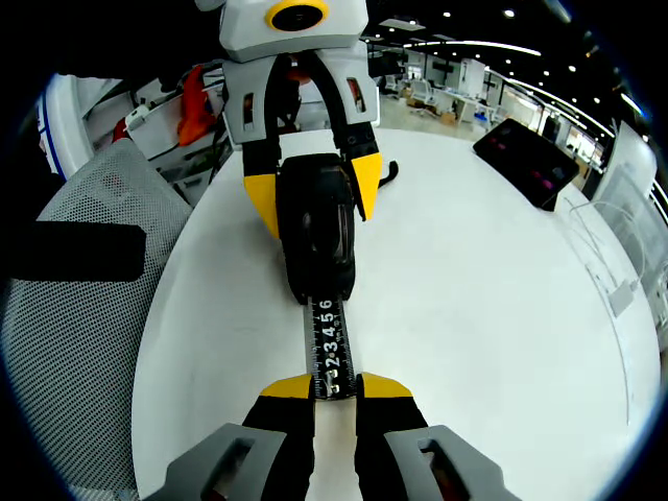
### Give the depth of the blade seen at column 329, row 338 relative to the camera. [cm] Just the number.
12.8

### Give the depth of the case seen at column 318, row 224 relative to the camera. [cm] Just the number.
12.0

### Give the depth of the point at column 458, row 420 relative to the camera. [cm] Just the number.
10.2

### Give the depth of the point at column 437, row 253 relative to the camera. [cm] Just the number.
19.1

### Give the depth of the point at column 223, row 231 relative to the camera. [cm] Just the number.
21.9

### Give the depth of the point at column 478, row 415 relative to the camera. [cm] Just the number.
10.1

